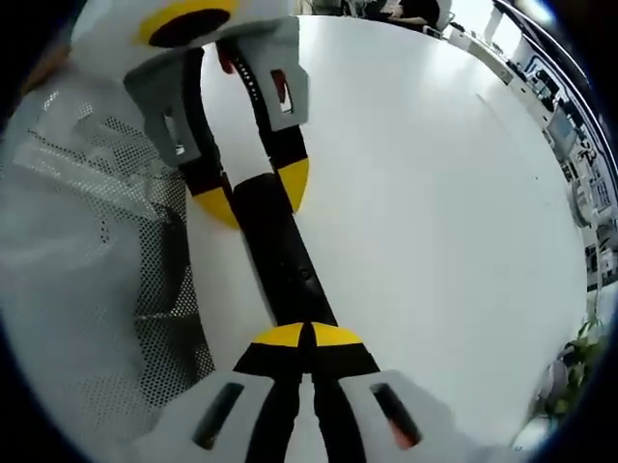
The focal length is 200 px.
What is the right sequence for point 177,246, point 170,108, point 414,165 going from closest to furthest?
point 170,108, point 177,246, point 414,165

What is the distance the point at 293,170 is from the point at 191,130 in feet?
0.206

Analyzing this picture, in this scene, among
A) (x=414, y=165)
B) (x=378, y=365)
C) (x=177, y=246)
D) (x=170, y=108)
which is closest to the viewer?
(x=170, y=108)

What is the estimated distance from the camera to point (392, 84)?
0.221 meters

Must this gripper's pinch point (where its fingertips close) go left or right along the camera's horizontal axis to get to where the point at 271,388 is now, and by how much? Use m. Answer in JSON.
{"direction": "left", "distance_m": 0.022}

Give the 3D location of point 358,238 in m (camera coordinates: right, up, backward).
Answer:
(0.040, -0.006, -0.153)

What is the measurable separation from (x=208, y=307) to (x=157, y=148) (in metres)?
0.117

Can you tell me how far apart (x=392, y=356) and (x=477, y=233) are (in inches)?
5.86

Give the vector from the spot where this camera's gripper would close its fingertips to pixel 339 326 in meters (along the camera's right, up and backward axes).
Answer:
(0.012, -0.014, -0.006)

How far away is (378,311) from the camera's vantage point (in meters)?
0.137

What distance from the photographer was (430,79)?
242mm

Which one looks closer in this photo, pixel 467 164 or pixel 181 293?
pixel 181 293

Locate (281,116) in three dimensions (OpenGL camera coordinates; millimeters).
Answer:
(-13, 59, -92)

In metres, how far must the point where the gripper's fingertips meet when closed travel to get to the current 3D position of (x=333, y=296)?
0.016

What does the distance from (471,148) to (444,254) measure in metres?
0.175

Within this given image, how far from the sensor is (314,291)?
12.3cm

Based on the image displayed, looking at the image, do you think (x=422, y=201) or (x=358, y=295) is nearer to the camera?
(x=358, y=295)

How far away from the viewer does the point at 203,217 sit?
15.6 cm

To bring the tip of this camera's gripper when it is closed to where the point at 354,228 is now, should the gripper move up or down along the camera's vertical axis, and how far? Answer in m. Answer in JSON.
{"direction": "up", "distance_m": 0.057}

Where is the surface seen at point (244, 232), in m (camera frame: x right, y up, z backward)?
(-0.045, -0.002, -0.142)

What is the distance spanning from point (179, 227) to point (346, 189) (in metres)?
0.150

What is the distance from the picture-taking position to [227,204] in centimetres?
12.2

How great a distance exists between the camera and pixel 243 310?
135mm

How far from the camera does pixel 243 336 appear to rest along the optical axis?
0.425ft

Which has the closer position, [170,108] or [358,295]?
[170,108]

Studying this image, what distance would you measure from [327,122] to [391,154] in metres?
0.072

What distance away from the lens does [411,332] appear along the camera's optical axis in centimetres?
13.1
